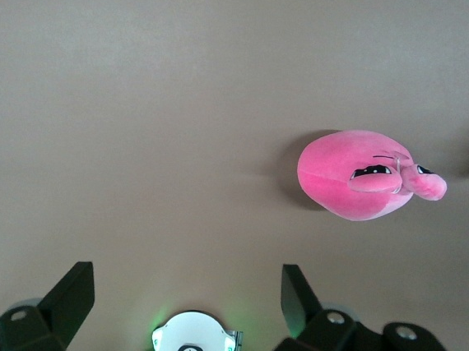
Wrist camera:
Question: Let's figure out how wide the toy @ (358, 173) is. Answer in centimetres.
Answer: Close to 16.5 centimetres.

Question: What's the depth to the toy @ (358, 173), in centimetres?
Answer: 43.4 centimetres from the camera.

